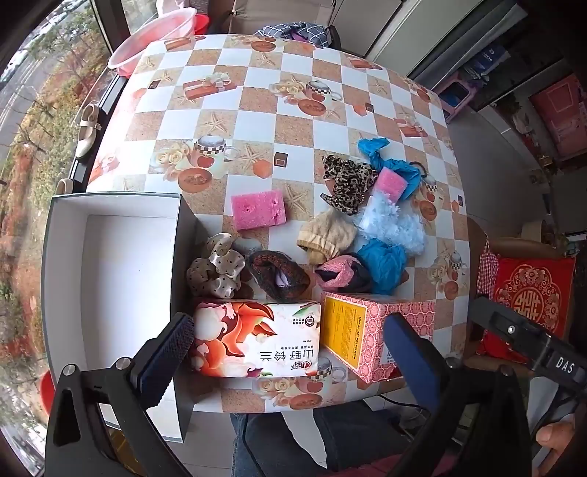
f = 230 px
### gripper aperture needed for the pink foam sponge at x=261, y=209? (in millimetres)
45 millimetres

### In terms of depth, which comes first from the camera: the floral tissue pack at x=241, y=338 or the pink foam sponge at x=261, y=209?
the floral tissue pack

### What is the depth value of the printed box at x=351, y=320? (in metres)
0.220 metres

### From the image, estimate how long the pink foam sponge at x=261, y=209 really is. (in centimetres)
6.8 centimetres

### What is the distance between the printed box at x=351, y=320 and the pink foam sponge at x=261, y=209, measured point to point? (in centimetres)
17.7 centimetres

